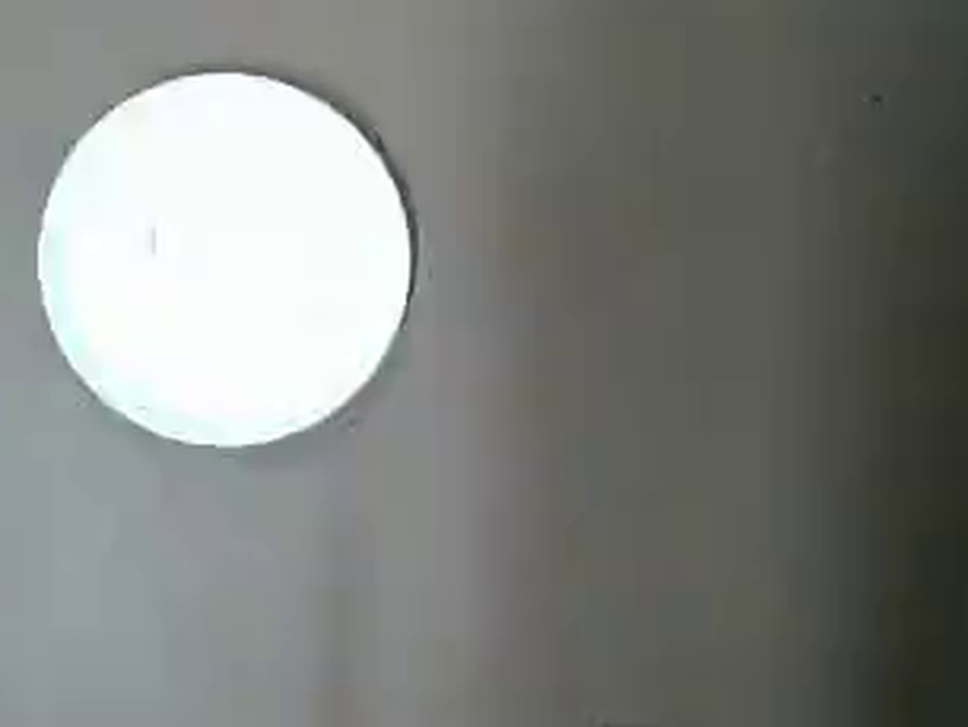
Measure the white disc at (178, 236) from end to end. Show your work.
True size ~ 18.4 cm
Edge pixels: (58, 176), (387, 341)
Size in pixels = sqrt((387 - 58)**2 + (341 - 176)**2) = 368 px
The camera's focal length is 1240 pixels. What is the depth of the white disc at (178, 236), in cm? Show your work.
Distance = focal length * true size / size in pixels = 1240 * 18.4 / 368 = 62.0 cm
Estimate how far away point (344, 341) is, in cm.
62.1
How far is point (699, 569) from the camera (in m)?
0.640
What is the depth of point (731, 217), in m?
0.626
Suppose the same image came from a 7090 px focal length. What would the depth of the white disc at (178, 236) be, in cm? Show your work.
Distance = focal length * true size / size in pixels = 7090 * 18.4 / 368 = 354.5 cm
